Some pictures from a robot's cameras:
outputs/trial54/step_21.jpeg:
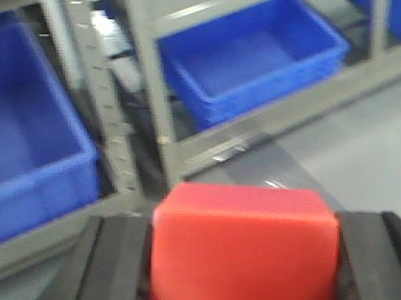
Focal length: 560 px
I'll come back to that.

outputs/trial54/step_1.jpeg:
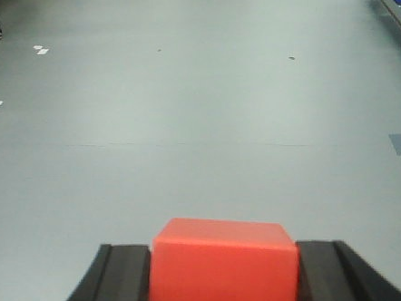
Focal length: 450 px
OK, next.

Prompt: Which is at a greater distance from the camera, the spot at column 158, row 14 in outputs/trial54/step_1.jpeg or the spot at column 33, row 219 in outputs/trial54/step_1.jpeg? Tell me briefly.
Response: The spot at column 158, row 14 in outputs/trial54/step_1.jpeg, it's more distant.

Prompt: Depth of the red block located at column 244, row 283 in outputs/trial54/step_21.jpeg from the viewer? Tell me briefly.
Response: Its depth is about 0.3 ft.

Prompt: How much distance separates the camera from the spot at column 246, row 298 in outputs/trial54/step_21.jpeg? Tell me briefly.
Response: 0.3 ft.

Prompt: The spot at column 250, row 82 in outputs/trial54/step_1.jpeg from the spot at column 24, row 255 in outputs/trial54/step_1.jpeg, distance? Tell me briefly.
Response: About 3.8 ft, straight-line.

